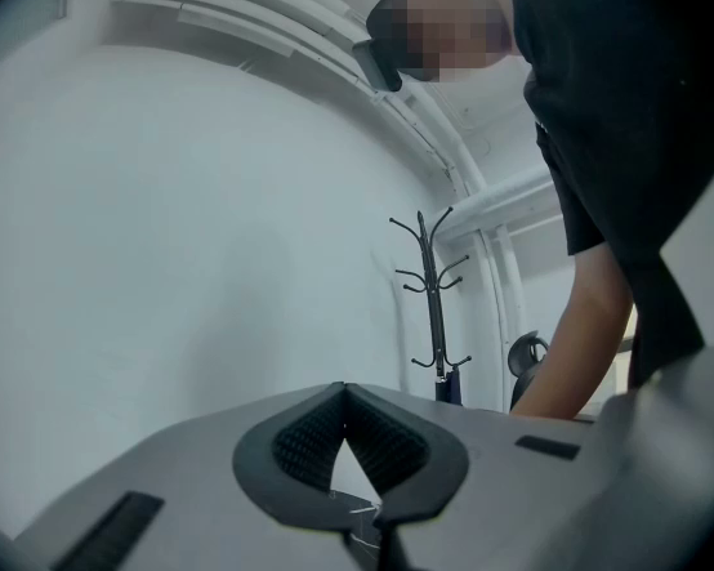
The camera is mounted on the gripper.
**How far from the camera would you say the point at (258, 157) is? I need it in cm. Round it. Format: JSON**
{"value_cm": 68}

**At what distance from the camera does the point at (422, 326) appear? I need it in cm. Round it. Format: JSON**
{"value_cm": 116}

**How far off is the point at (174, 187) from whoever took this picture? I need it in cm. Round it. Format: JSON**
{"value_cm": 45}

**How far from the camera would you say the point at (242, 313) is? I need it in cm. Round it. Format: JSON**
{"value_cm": 53}

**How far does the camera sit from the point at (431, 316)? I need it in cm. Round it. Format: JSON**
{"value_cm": 82}

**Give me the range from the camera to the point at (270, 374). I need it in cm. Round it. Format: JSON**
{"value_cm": 54}

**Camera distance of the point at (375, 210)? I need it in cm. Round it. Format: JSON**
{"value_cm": 111}

